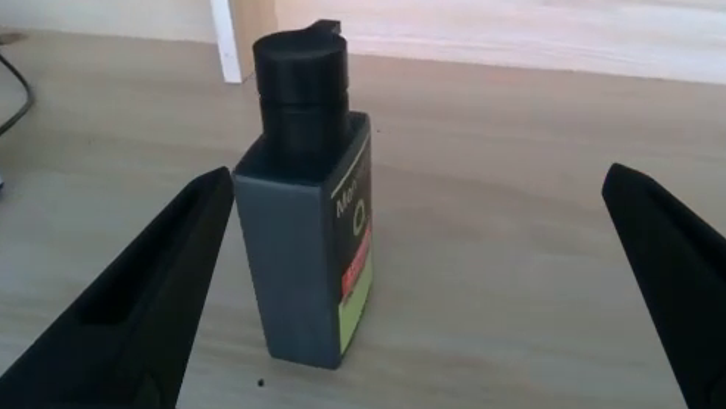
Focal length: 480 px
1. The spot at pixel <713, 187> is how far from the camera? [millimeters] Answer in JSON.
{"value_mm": 321}
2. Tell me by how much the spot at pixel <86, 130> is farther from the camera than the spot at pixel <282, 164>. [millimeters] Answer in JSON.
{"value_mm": 243}
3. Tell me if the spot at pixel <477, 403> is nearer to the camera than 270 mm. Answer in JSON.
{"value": true}
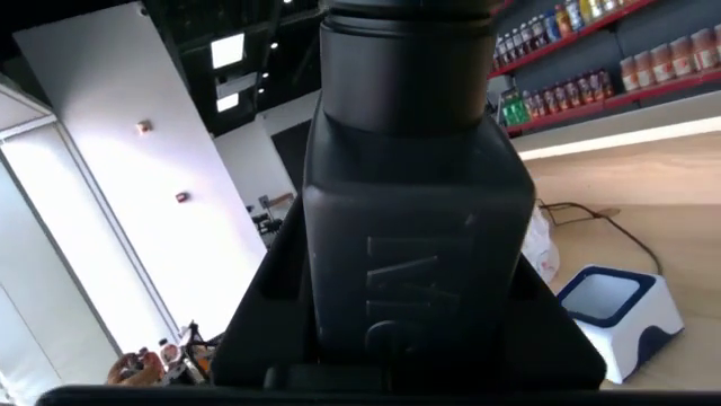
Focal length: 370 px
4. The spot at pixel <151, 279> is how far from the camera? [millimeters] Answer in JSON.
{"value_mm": 3255}
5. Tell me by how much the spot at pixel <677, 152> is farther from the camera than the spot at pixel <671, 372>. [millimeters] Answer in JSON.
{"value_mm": 245}
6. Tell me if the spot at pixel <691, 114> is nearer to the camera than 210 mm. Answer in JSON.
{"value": false}
